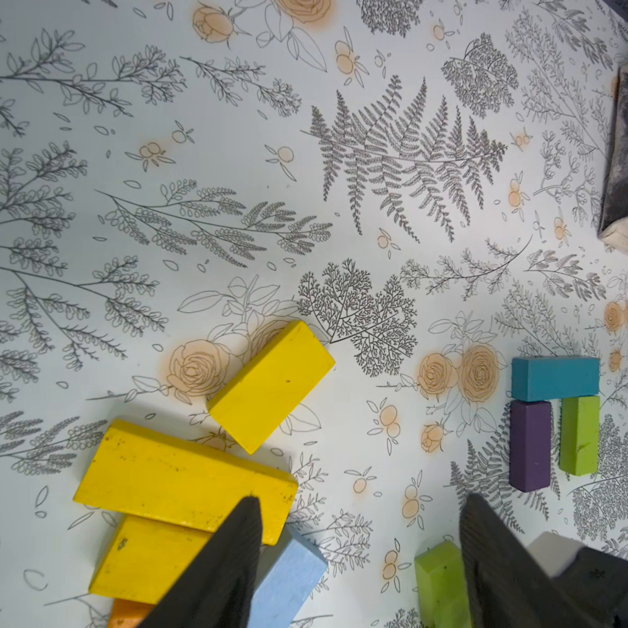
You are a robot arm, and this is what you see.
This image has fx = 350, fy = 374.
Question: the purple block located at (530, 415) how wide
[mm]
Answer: 31 millimeters

